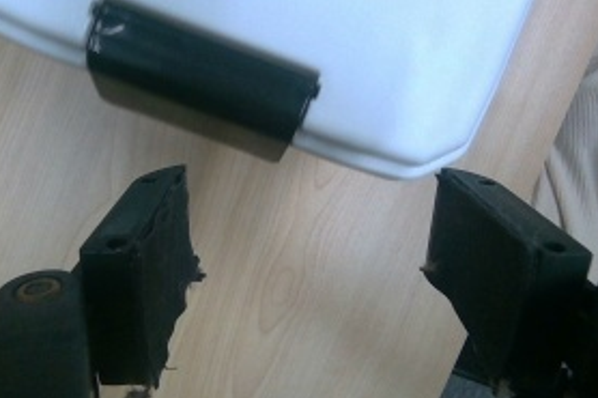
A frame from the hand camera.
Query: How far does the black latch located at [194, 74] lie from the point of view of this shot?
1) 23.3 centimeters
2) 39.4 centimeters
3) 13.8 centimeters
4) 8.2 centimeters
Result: 3) 13.8 centimeters
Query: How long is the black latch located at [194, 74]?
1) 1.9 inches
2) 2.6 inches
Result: 2) 2.6 inches
